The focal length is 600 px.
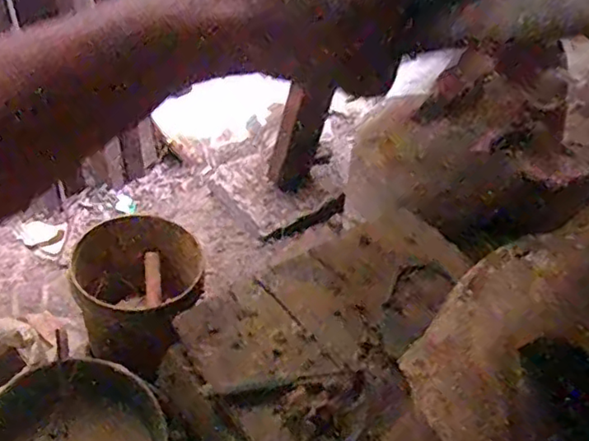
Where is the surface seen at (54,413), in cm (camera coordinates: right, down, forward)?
(-27.6, 22.7, 64.5)

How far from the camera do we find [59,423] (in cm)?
64.4

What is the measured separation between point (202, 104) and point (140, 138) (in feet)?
0.735

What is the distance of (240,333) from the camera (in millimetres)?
642

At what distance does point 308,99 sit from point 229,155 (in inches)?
13.73

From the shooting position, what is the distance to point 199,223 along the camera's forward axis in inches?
64.01

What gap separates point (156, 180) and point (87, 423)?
4.085 feet

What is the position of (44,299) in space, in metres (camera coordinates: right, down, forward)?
(-0.550, 0.173, 1.242)

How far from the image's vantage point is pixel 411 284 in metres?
0.763

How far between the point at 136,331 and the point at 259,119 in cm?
115.4

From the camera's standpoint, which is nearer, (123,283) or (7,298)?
(123,283)

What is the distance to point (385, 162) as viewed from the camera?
1.589 m

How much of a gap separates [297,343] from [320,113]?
3.287 feet

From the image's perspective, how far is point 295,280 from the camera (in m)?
0.749

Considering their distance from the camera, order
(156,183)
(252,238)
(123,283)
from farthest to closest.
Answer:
(156,183) → (252,238) → (123,283)

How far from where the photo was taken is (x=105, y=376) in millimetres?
672

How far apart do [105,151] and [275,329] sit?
4.346 feet

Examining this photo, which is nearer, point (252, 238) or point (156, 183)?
point (252, 238)

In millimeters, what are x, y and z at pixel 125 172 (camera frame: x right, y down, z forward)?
(-522, -156, 1833)

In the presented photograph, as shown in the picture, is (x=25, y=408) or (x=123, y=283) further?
(x=123, y=283)

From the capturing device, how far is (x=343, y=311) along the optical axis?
0.725 metres

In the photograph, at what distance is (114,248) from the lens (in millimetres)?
955

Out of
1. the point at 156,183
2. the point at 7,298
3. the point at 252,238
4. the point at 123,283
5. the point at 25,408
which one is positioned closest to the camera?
the point at 25,408
